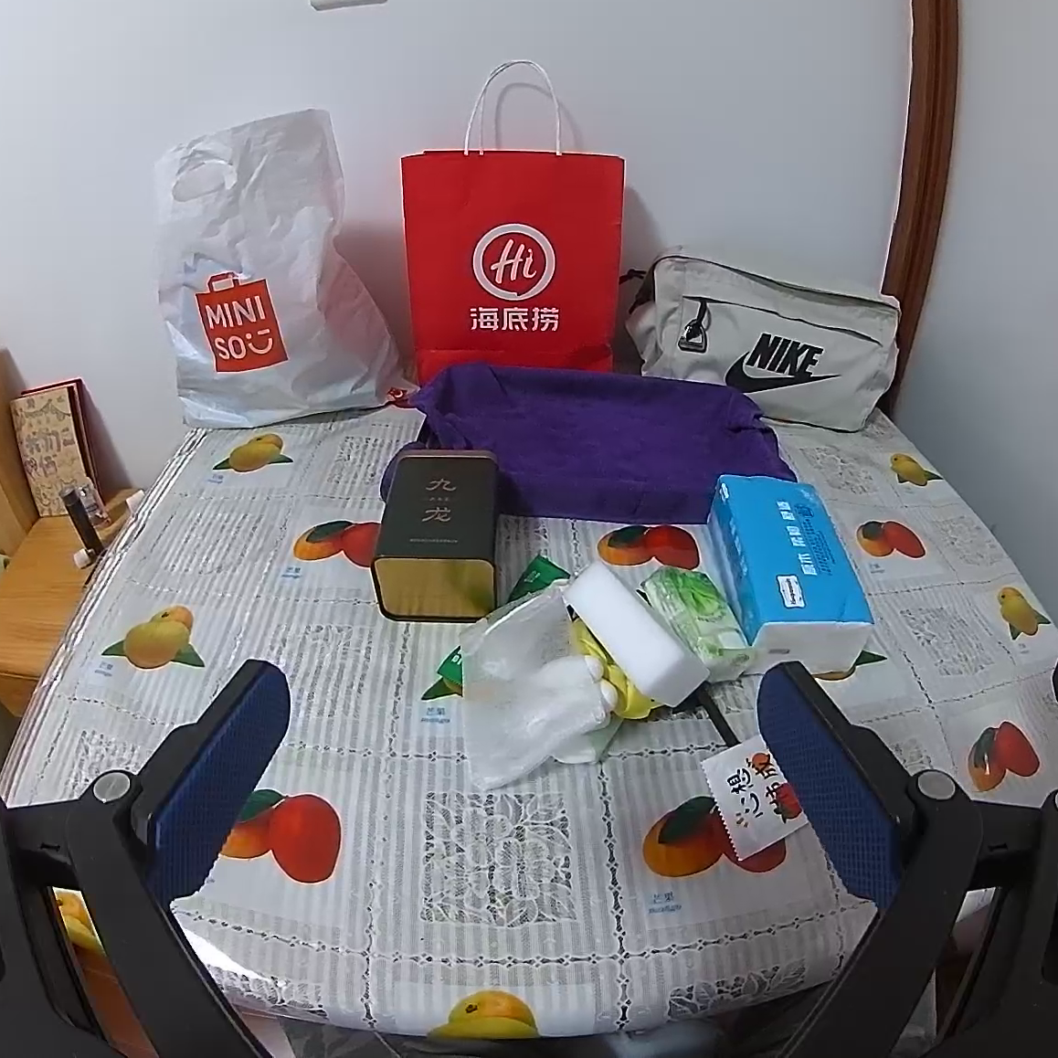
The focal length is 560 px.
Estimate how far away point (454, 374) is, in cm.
60.5
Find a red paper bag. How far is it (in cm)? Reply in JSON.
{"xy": [512, 235], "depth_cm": 52.9}
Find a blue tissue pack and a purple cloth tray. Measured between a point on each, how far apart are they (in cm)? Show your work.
Blue tissue pack: at (786, 573), depth ≈ 34.4 cm
Purple cloth tray: at (582, 445), depth ≈ 55.3 cm
Difference in the image plane ≈ 15.7 cm
Depth difference = 55.3 - 34.4 = 20.9 cm
Total distance = √(difference in the image plane² + depth difference²) = √(15.7² + 20.9²) = 26.1 cm
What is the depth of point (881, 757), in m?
0.069
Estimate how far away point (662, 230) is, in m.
0.660
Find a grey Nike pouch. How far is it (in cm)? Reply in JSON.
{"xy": [810, 354], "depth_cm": 58.0}
